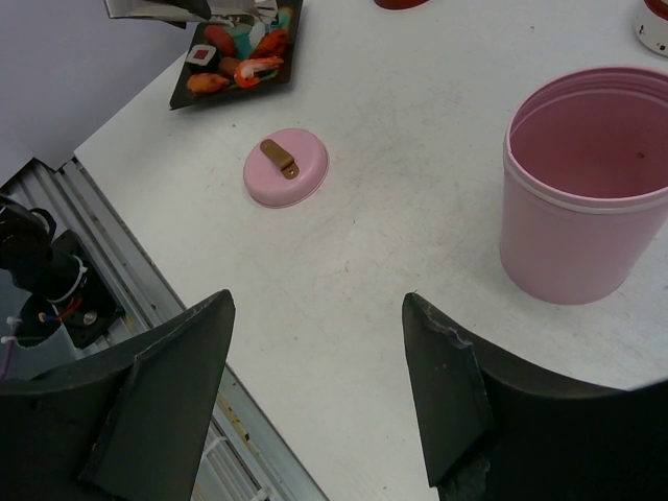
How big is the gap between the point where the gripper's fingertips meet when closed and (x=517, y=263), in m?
0.242

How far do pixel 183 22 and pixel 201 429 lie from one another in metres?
0.544

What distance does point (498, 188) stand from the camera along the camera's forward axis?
0.413 m

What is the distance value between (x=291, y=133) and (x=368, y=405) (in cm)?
33.4

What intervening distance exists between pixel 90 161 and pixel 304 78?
0.386 meters

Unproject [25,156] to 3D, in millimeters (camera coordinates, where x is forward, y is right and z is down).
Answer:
(706, -540, -176)

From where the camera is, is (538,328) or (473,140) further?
(473,140)

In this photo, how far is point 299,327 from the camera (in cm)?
41.5

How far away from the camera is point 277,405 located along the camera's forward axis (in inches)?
15.16

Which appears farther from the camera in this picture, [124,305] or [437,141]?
[124,305]

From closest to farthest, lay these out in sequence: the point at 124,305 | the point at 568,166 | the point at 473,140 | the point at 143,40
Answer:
the point at 568,166, the point at 473,140, the point at 124,305, the point at 143,40

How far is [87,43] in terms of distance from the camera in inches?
26.58

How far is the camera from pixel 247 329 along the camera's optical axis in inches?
17.04

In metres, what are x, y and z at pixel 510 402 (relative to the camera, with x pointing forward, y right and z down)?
(0.062, 0.027, 0.022)

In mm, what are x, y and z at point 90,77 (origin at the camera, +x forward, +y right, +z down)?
(705, -426, -312)

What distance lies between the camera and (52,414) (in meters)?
0.055

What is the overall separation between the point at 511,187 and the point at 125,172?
577 mm

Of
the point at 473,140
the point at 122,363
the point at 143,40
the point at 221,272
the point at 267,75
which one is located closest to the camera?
the point at 122,363

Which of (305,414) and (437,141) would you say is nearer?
(305,414)

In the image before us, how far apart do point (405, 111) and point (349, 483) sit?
1.338 ft

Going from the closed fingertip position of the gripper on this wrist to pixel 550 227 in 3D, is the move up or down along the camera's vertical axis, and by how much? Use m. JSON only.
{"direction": "up", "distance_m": 0.035}

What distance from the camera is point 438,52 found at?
527mm

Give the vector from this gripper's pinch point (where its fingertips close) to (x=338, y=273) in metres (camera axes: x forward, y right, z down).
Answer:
(0.278, 0.011, 0.001)

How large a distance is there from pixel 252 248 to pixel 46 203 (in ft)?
1.403

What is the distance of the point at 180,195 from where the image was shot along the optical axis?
0.563 meters

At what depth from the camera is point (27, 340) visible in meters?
0.528

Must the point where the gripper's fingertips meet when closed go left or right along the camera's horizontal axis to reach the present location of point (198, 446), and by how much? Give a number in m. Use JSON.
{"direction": "left", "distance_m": 0.032}
